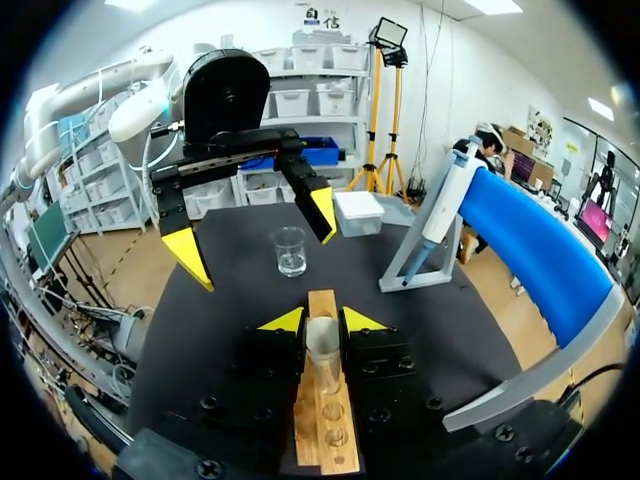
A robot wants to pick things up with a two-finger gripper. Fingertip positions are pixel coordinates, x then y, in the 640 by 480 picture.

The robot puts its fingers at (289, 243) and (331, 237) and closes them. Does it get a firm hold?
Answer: No

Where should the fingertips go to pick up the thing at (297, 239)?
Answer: [[267, 252], [311, 246]]

